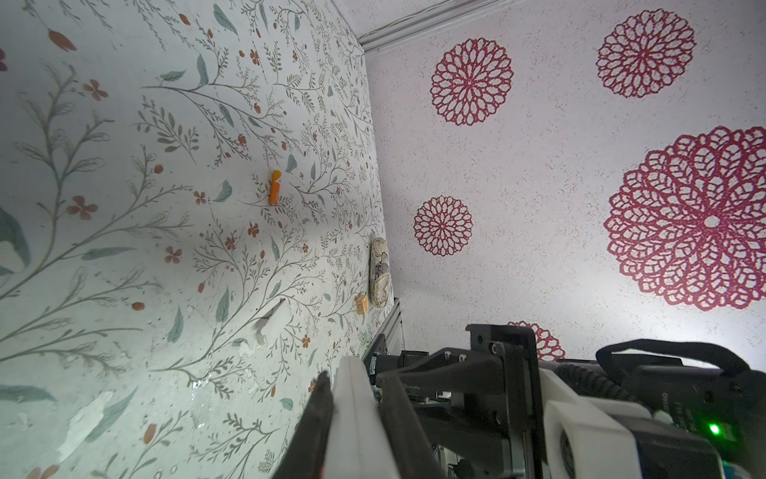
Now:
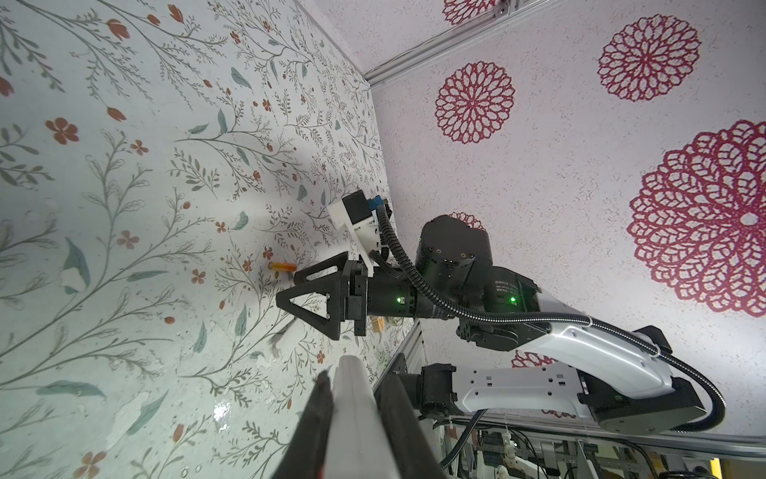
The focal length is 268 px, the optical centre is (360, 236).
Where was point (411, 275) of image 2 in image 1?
moved
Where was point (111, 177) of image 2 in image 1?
[57, 124]
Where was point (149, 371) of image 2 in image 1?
[112, 367]
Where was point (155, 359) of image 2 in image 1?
[120, 353]
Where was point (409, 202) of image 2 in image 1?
[396, 182]
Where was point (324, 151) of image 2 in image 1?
[316, 119]
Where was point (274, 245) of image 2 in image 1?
[260, 221]
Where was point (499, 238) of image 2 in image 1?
[484, 224]
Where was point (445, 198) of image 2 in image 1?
[434, 180]
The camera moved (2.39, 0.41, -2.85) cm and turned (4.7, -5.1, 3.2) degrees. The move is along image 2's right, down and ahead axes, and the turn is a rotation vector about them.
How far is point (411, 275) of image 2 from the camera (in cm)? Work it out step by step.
Match in image 1: it moved, so can't triangulate
Depth ≈ 26.0 cm
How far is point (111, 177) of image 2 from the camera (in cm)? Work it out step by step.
Match in image 1: (57, 124)
Lens distortion: small
With the camera's turn undone = (57, 124) rotated by (-4.7, 5.1, -3.2) degrees = (109, 172)
Parallax in y = 172 - 177 = -5 px, too small to triangulate
Depth ≈ 20.8 cm
